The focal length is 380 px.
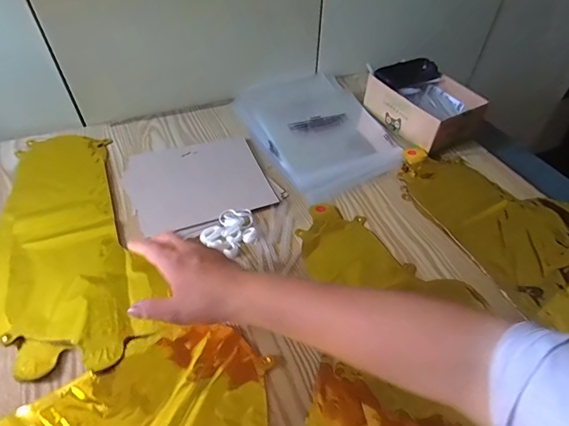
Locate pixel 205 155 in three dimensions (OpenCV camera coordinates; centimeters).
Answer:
(-13.2, -9.5, 65.5)

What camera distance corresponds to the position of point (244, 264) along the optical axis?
0.498 meters

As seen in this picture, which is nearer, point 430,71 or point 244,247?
point 244,247

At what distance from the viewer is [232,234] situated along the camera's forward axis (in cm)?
51.5

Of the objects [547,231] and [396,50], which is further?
[396,50]

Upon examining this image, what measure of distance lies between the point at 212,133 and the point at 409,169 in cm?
35.0

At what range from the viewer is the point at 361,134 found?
0.780 meters

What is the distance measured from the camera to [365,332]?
11.20 inches

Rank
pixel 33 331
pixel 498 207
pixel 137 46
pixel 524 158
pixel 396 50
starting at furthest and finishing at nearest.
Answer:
pixel 396 50
pixel 524 158
pixel 137 46
pixel 498 207
pixel 33 331

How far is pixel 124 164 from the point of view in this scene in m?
0.631

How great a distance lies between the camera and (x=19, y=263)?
1.578ft

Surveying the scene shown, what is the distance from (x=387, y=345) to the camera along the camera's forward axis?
10.91 inches

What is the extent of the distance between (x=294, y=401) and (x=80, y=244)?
339 millimetres

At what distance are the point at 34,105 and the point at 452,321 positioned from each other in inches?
28.13

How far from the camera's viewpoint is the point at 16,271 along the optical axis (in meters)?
0.471

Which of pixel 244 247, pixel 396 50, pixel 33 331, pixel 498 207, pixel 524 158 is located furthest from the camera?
pixel 396 50

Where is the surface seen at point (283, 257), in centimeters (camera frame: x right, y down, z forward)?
(0.1, 6.1, 50.3)

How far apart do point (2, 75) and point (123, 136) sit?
19.0cm

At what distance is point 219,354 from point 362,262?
22.4cm

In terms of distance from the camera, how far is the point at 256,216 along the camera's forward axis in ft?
1.812

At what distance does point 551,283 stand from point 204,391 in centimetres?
46.0

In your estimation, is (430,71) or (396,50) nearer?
(430,71)

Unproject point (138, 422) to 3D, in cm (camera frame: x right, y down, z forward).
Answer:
(-14.0, 20.3, 35.8)
